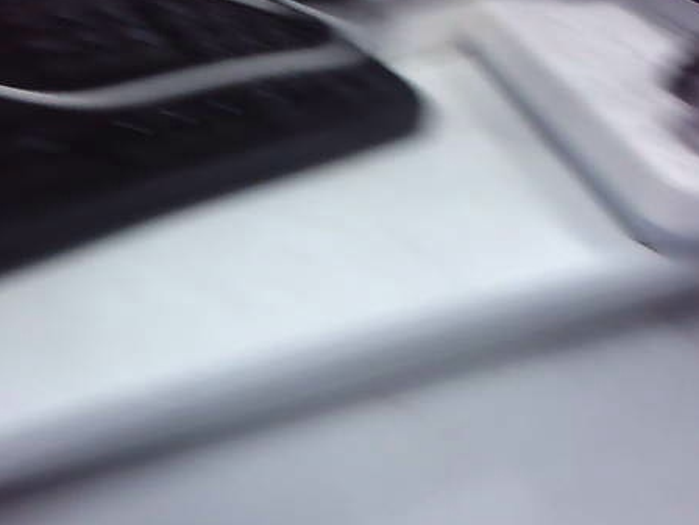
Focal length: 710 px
Tell me the distance from the viewpoint to the spot at column 264, row 182. Round it. Estimated at 26 cm.
what depth is the spot at column 473, row 402 at
Round it. Maybe 27 cm.
Estimate depth: the spot at column 24, row 378. Round it. 17 cm from the camera.
Along the viewing direction, how far away is the spot at column 13, row 321? Round it. Somewhere near 19 cm.
Please tell me the depth of the spot at column 49, row 99 as seen from the camera. Round it. Its depth is about 23 cm.
Which sits further from the lens, the spot at column 358, row 200 or the spot at column 534, row 105? That's the spot at column 534, row 105.
How far are the spot at column 534, row 105 and the spot at column 49, row 99 from each other? Round it. It comes to 21 cm.
